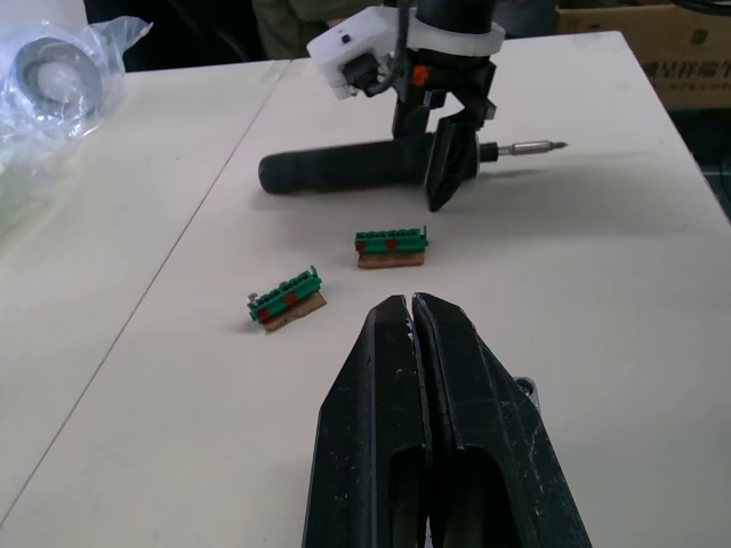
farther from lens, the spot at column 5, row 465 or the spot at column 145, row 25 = The spot at column 145, row 25
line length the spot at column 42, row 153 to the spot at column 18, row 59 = 118 millimetres
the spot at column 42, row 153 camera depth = 446 millimetres
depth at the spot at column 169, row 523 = 214 millimetres
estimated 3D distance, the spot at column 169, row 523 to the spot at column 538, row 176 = 329 millimetres
